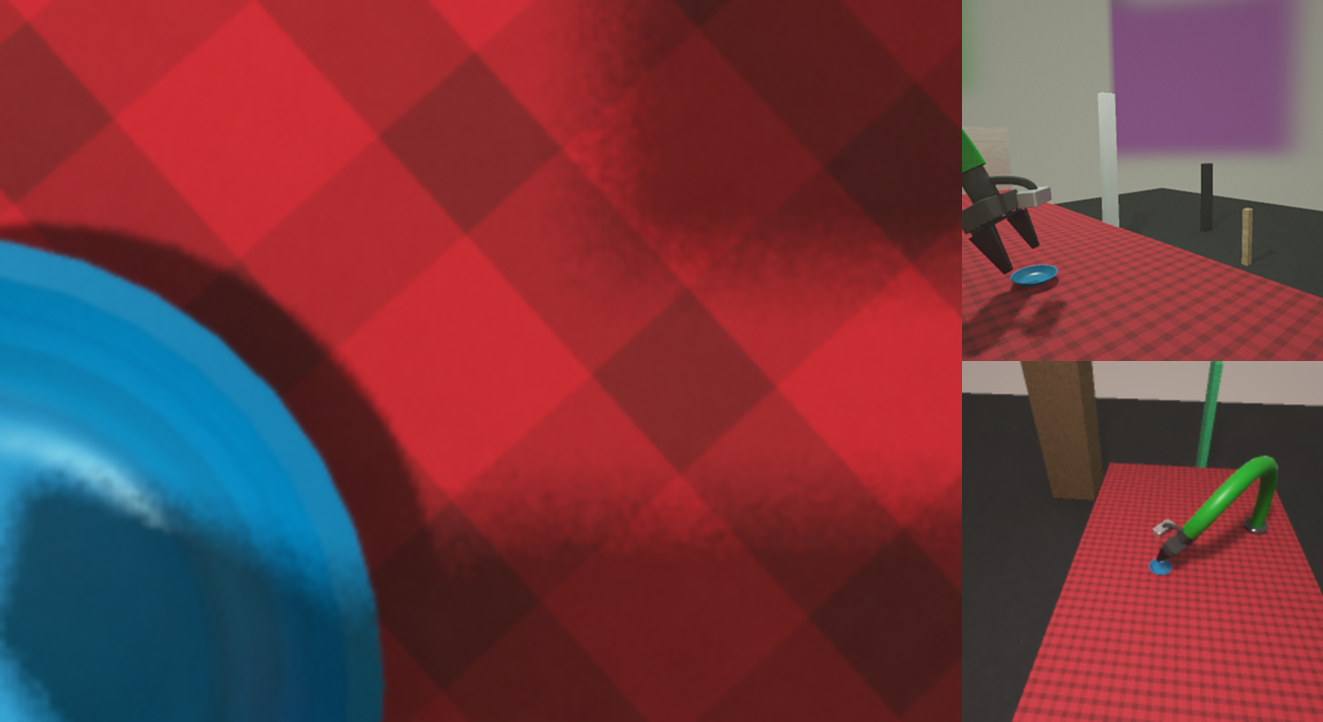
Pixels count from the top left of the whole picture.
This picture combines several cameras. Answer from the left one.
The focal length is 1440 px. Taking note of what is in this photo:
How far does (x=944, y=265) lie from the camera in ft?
0.486

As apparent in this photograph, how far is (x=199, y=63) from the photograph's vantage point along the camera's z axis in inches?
5.34

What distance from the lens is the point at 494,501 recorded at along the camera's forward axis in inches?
5.45

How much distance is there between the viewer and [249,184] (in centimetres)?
13.6

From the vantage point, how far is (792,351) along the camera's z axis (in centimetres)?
14.5

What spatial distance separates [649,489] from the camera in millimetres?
141

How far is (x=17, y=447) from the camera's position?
126mm
